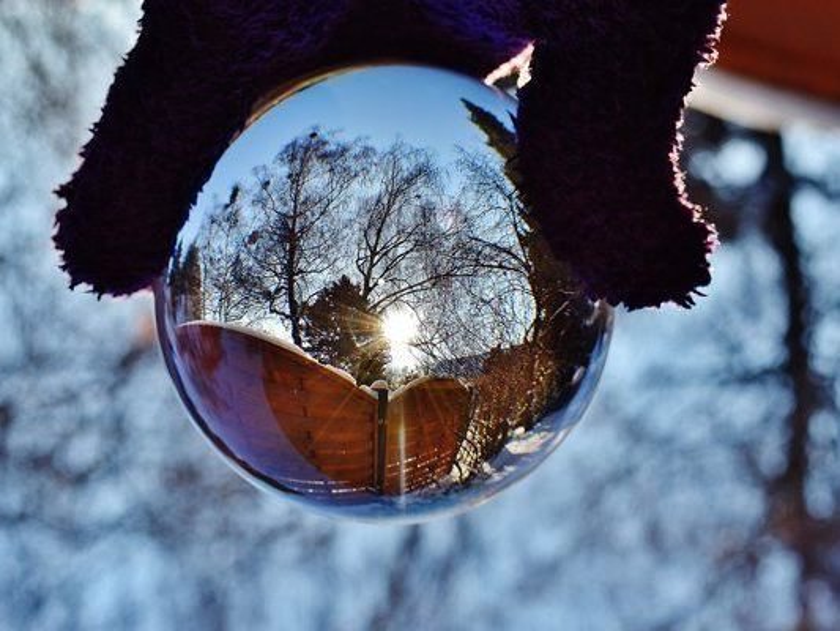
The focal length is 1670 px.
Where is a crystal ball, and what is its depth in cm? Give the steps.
Pixel: (379, 302)
Edges: (312, 81), (438, 513)
Size in the image = √((438 - 312)² + (513 - 81)²) = 450 px
Physical size ≈ 7.9 cm
Distance from the camera = focal length · physical size / size in the image = 1670 · 7.9 / 450 = 29.3 cm
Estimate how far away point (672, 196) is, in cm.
29.4
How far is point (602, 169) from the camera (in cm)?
29.4
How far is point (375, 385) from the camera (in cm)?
28.7
